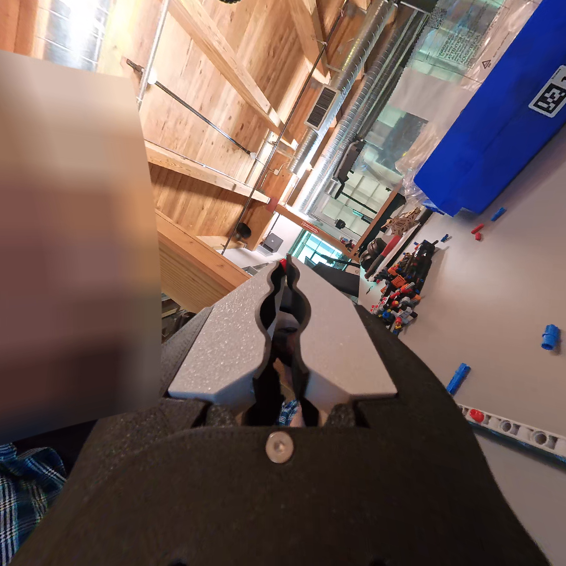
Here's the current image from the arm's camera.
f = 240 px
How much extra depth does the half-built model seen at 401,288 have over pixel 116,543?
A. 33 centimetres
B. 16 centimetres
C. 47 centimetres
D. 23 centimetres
A.
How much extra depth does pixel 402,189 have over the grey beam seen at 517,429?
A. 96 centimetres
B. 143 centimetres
B.
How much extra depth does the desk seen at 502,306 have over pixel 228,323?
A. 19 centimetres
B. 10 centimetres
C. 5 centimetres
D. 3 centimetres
B.
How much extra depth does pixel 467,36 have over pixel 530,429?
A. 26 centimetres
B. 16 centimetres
B.
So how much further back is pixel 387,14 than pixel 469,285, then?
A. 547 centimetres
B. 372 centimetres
B.
